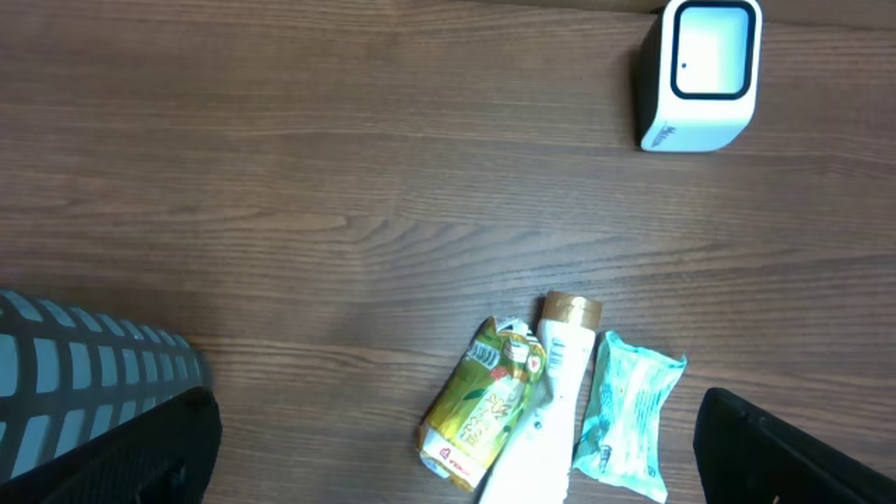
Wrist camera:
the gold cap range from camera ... 37.5 cm
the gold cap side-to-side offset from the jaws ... right 9.9 cm
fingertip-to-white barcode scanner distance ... 43.0 cm
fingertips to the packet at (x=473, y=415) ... 28.3 cm
